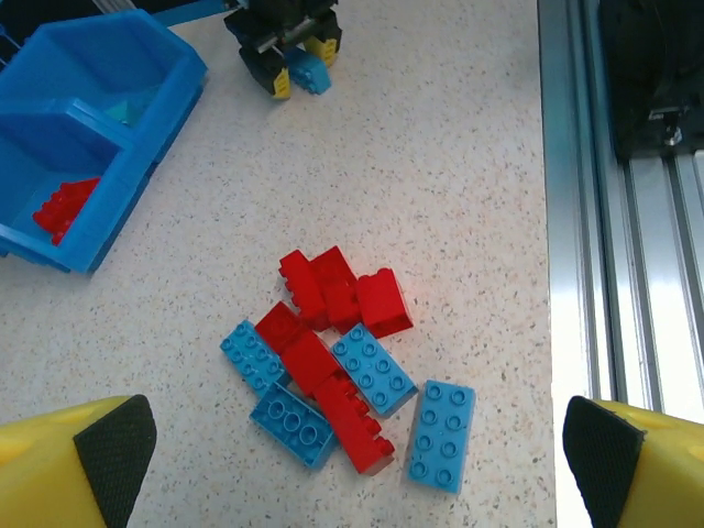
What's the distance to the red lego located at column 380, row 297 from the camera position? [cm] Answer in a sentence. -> It's roughly 31.7 centimeters from the lens.
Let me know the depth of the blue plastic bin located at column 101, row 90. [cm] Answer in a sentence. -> That's 64.7 centimeters.
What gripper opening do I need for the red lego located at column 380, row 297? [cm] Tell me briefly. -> 3.2 centimeters wide.
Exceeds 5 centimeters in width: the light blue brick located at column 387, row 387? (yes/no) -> no
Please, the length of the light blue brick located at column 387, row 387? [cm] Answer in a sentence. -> My estimate is 6.4 centimeters.
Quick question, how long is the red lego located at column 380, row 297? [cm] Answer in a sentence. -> I'd guess 4.7 centimeters.
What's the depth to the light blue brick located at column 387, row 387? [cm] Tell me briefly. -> Roughly 29.6 centimeters from the viewpoint.
